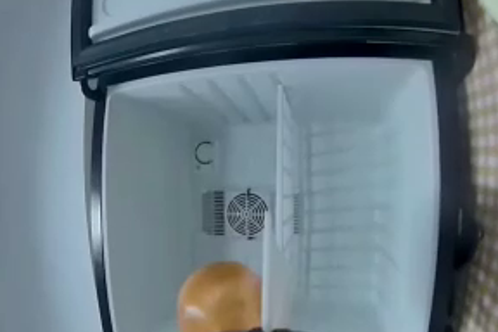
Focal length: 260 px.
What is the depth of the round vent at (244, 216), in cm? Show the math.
Real size ≈ 8.5 cm
Endpoints: (237, 233), (256, 194)
Size in pixels = sqrt((256 - 237)^2 + (233 - 194)^2) = 43 px
Distance = focal length * real size / size in pixels = 260 * 8.5 / 43 = 51.4 cm
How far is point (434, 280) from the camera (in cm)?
25.5
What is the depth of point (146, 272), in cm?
39.1
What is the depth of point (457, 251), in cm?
25.4
